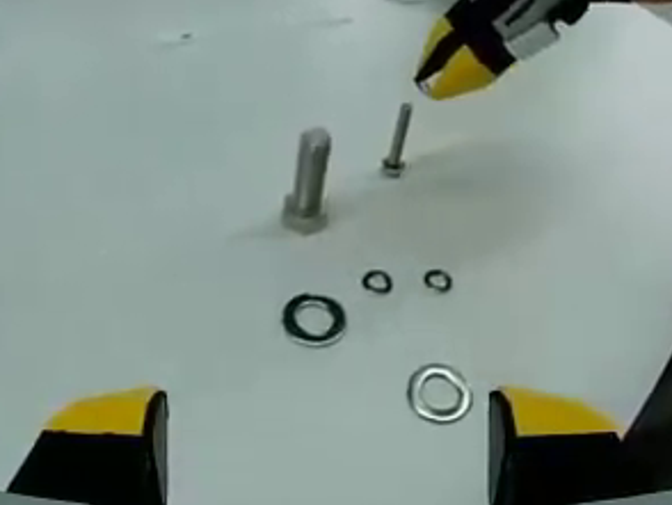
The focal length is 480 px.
1. What is the true 3D distance from the point at 106,298 to the point at 611,142? No need to be exact.
22 inches
2. What is the true 3D distance from the point at 337,44 to the point at 195,453? No need to be exact.
20 inches
3. What is the true 3D distance from the point at 373,170 to the point at 556,81? No need to be exact.
16 inches
4. Figure out whether the point at 611,142 or the point at 106,298 is nearer the camera.
The point at 106,298
5. i need the depth for the point at 373,170
No need to be exact.
15 inches
6. checking depth order, the point at 556,81 or the point at 328,268 nearer the camera?
The point at 328,268
